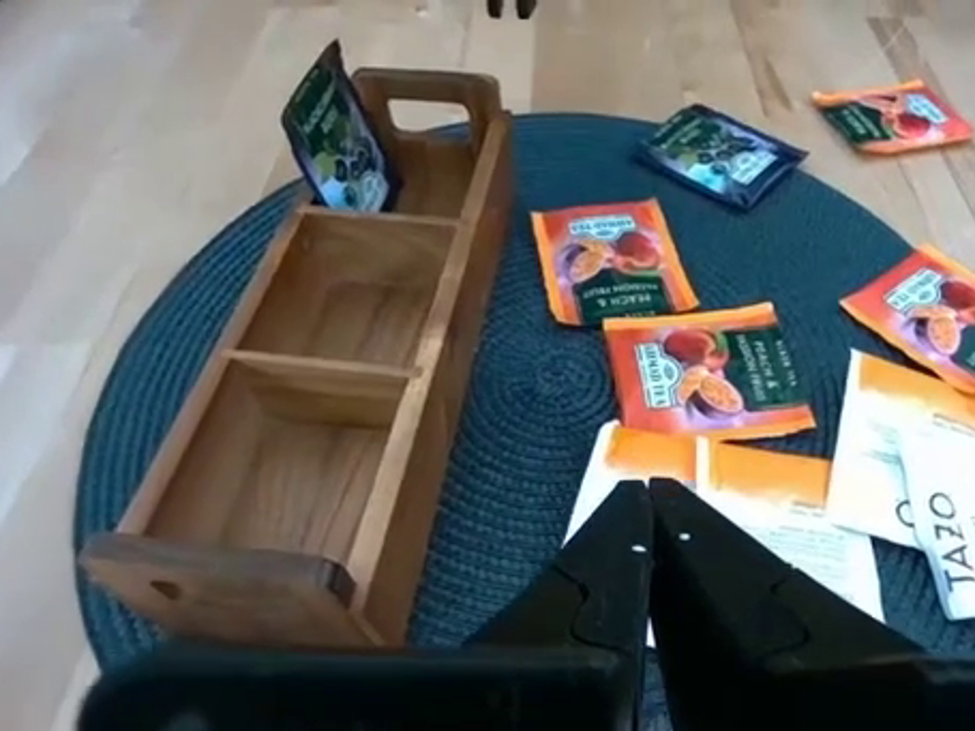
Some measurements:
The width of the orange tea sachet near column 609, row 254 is 65 millimeters.
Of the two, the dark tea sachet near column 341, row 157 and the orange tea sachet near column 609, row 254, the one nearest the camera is the dark tea sachet.
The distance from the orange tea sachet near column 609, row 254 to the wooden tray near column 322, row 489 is 169 millimeters.
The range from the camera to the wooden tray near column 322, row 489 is 250 millimeters.
